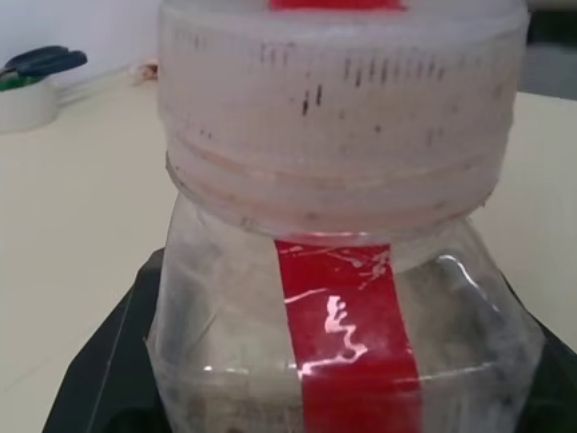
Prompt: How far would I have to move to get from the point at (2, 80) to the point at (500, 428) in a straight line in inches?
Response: I get 24.4 inches.

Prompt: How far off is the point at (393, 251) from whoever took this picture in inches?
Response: Estimated at 2.4 inches.

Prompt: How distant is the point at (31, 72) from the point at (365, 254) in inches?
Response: My estimate is 23.9 inches.

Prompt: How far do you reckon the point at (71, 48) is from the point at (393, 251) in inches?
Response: Straight line: 27.2 inches.

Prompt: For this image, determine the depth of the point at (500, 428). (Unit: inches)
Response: Close to 2.5 inches.

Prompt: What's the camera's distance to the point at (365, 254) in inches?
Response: I'd estimate 2.4 inches.

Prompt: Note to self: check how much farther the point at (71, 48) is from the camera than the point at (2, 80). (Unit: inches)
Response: Estimated 3.8 inches.

